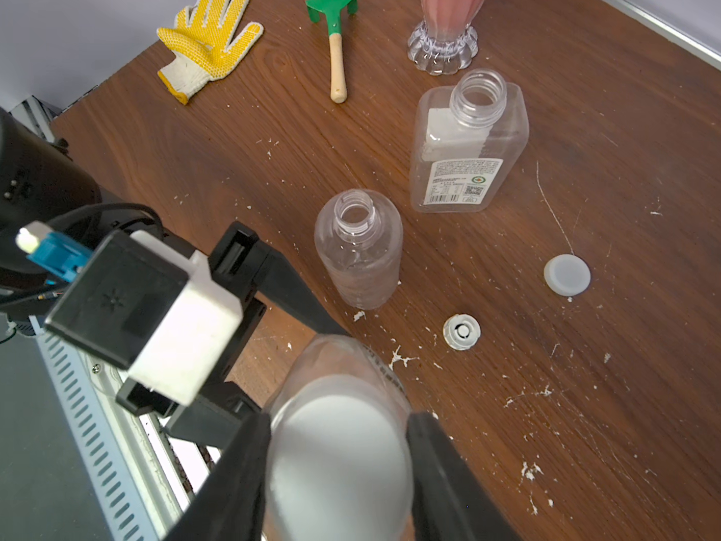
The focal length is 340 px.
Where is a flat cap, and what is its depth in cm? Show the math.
Position in the image: (565, 274)
Edge pixels: (549, 286), (586, 264)
Apparent size = sqrt((586 - 549)^2 + (286 - 264)^2) = 43 px
Physical size ≈ 4.8 cm
Depth = focal length * physical size / apparent size = 340 * 4.8 / 43 = 38.0 cm
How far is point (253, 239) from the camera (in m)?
0.179
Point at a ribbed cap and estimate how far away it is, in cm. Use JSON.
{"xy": [461, 333], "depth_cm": 34.9}
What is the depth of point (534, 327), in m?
0.357
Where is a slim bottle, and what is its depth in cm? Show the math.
Position in the image: (359, 251)
Edge pixels: (315, 246), (401, 253)
Apparent size = sqrt((401 - 315)^2 + (253 - 246)^2) = 86 px
Physical size ≈ 6.8 cm
Depth = focal length * physical size / apparent size = 340 * 6.8 / 86 = 26.9 cm
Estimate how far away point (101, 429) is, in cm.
37.7
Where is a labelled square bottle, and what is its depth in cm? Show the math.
Position in the image: (466, 151)
Edge pixels: (415, 135), (523, 150)
Apparent size = sqrt((523 - 415)^2 + (150 - 135)^2) = 109 px
Physical size ≈ 9.5 cm
Depth = focal length * physical size / apparent size = 340 * 9.5 / 109 = 29.6 cm
